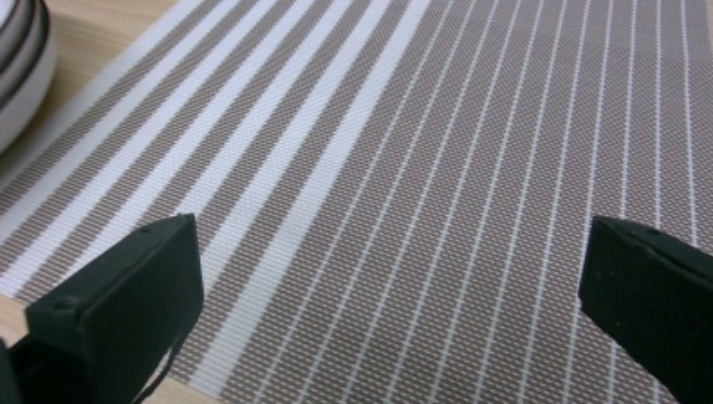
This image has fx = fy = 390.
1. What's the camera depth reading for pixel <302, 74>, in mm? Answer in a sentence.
The z-distance from the camera to pixel <302, 74> is 208mm.
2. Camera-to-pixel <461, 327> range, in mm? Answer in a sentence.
The camera is separated from pixel <461, 327> by 138mm.
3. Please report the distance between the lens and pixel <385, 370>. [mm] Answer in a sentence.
Measured from the camera, pixel <385, 370> is 130mm away.
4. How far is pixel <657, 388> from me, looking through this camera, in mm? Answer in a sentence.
The z-distance from the camera to pixel <657, 388> is 127mm.
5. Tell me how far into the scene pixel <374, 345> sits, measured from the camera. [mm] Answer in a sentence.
The camera's distance to pixel <374, 345> comes out to 135mm.
